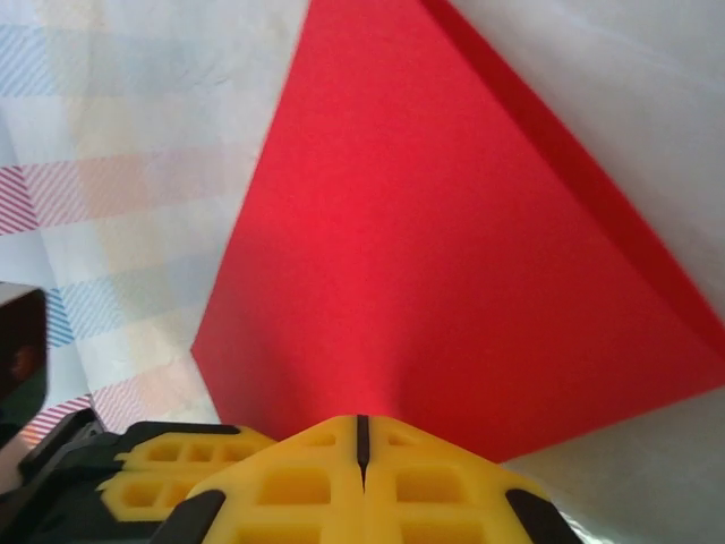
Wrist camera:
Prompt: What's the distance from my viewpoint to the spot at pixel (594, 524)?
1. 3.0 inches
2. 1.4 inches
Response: 1

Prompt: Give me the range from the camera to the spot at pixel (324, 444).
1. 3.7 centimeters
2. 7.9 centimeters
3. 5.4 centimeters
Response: 2

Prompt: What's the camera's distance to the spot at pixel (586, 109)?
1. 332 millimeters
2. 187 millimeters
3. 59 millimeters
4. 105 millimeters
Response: 3

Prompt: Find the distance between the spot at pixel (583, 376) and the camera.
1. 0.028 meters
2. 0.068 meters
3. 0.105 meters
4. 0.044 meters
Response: 2

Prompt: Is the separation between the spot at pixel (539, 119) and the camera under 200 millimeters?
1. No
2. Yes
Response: 2

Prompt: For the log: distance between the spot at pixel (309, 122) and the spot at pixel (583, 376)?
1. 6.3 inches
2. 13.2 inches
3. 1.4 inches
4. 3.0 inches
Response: 4

